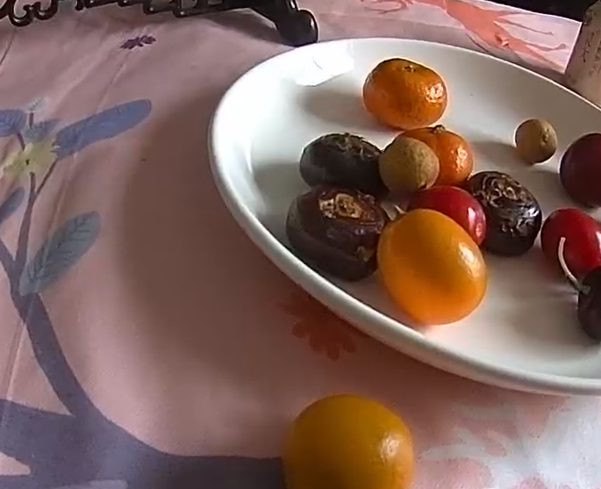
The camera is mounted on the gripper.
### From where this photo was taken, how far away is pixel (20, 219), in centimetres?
22.3 centimetres

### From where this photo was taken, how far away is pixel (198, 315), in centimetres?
18.8 centimetres

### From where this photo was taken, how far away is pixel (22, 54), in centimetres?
36.6 centimetres

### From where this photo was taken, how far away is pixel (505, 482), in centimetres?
15.3 centimetres

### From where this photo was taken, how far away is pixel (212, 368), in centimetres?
17.3 centimetres

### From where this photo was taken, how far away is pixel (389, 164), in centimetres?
21.1 centimetres

